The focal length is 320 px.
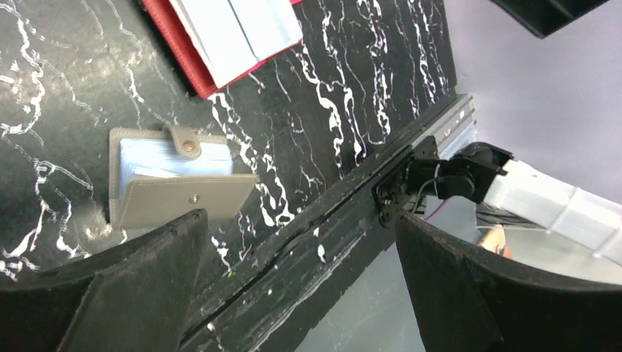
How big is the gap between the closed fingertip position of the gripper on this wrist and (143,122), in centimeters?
19.8

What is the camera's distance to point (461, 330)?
0.287 feet

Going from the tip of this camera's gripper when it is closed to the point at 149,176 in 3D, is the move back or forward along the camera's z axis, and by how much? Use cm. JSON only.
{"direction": "forward", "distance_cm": 8.7}

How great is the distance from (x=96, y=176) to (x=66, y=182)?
0.020m

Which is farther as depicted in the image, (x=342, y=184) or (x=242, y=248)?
(x=342, y=184)

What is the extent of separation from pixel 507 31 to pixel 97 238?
2.348ft

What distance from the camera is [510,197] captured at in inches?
16.93

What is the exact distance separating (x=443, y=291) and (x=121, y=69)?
0.930 ft

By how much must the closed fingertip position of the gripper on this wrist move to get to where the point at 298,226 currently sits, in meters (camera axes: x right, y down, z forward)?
(-0.007, 0.042, 0.254)

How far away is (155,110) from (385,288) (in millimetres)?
448

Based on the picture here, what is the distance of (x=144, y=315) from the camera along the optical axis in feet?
0.301

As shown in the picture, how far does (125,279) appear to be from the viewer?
0.270 ft

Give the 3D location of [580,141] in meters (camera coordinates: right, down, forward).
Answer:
(0.529, -0.073, 0.602)

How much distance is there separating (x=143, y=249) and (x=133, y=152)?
0.604 ft

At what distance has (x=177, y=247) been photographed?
0.380 ft

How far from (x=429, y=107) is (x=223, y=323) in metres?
0.504

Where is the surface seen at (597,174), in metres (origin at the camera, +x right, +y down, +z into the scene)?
(0.571, -0.010, 0.612)

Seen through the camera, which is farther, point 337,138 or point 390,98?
point 390,98

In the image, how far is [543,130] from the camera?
0.635 m

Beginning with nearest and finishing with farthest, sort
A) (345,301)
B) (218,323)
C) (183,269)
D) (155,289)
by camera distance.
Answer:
(155,289), (183,269), (218,323), (345,301)

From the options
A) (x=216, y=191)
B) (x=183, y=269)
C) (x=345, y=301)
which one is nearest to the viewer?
(x=183, y=269)

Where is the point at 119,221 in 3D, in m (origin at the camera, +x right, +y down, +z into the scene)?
(-0.144, 0.033, 0.245)

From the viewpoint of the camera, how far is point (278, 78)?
1.197ft

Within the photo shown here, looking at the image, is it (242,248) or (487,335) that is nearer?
(487,335)

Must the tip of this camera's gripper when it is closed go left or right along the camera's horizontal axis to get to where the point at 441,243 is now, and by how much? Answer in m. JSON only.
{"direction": "right", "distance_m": 0.046}

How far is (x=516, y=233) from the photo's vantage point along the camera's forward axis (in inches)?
34.44

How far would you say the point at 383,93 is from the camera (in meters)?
0.499
